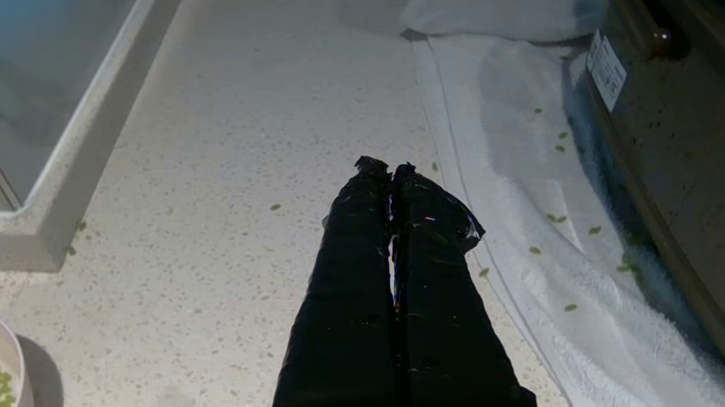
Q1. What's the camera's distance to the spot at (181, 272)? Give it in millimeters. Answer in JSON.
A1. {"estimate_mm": 376}

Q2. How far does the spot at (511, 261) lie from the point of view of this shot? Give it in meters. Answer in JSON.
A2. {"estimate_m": 0.395}

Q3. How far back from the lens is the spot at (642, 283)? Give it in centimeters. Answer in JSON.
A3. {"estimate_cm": 38.3}

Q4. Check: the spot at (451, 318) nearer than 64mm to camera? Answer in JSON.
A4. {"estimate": false}

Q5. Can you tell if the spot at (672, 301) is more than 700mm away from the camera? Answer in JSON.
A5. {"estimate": false}

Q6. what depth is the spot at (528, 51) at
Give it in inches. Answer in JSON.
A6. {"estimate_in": 22.6}

